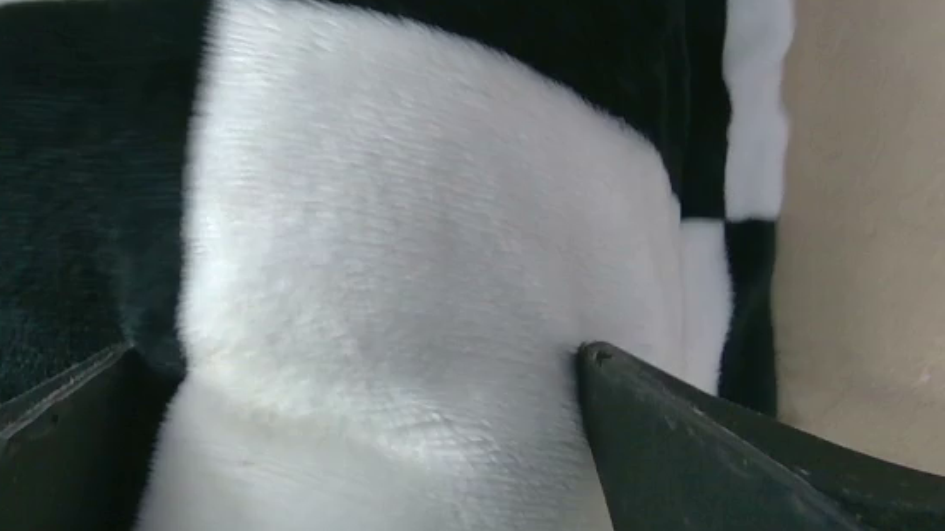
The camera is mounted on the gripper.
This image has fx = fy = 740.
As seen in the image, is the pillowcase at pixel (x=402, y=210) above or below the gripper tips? above
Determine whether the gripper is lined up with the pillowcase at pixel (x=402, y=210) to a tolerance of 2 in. yes
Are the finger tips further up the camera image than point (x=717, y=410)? yes
